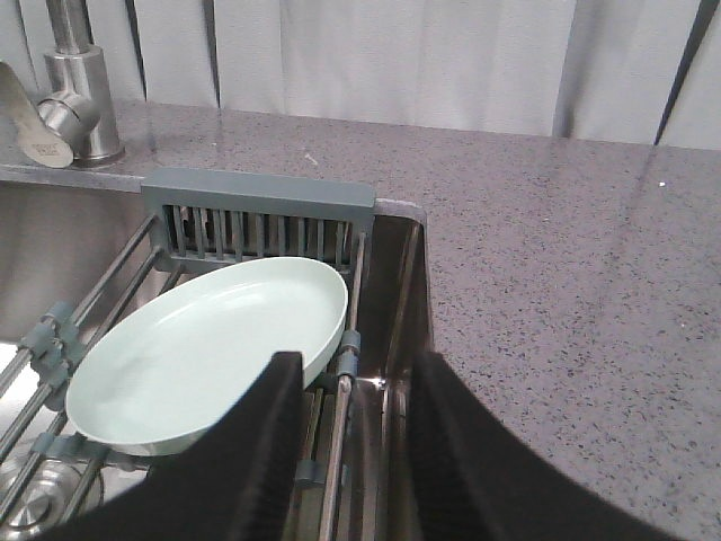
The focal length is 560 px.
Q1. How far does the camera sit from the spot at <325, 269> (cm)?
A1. 40.0 centimetres

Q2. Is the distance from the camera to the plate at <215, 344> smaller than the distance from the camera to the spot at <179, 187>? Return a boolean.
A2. true

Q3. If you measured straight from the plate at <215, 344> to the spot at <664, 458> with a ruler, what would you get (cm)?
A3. 27.7 centimetres

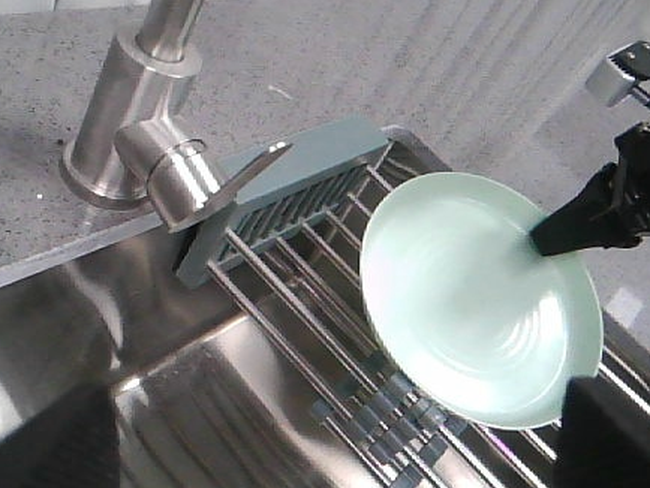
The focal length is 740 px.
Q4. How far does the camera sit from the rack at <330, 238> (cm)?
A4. 59.0 centimetres

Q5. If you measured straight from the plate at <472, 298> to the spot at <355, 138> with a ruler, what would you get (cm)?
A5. 17.5 centimetres

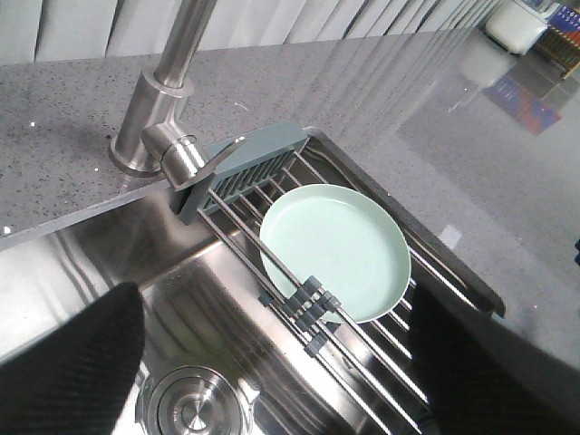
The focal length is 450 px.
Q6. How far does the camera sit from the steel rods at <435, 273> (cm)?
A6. 57.5 centimetres

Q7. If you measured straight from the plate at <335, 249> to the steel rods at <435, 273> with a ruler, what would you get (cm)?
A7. 13.6 centimetres

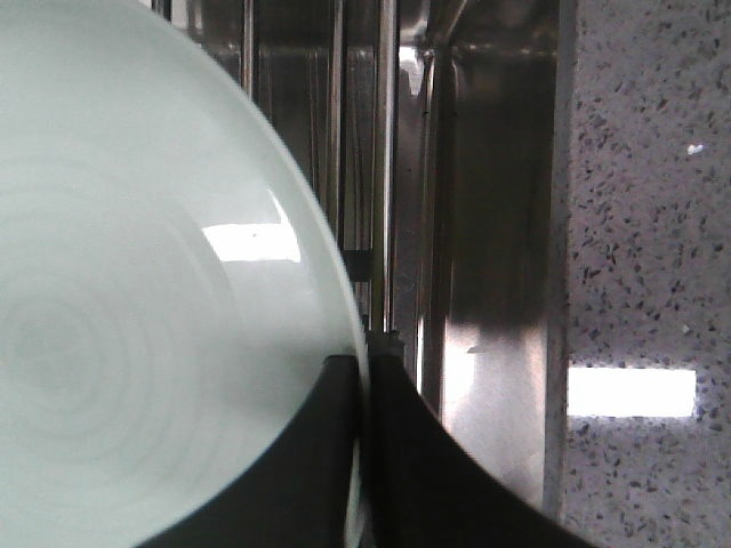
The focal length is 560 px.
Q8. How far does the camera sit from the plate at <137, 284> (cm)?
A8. 14.6 centimetres

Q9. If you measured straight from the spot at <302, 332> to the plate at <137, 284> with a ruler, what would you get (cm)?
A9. 4.6 centimetres

